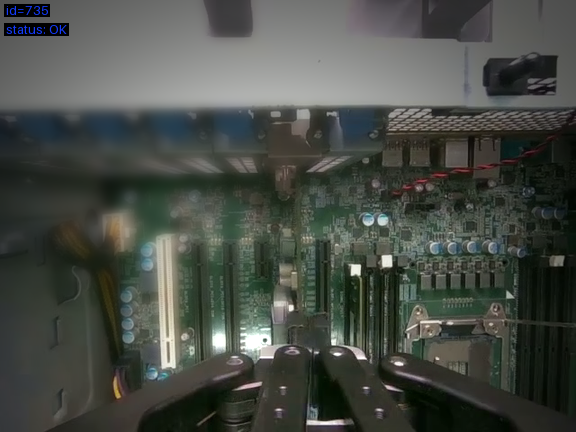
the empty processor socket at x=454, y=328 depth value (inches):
10
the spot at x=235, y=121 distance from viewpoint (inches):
4
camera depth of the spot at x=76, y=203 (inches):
8
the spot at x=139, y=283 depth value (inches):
9
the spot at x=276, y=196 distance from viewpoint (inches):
9
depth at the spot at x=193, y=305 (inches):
9
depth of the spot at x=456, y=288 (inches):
9
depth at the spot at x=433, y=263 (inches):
9
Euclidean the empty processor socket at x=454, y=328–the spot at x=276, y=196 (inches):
6
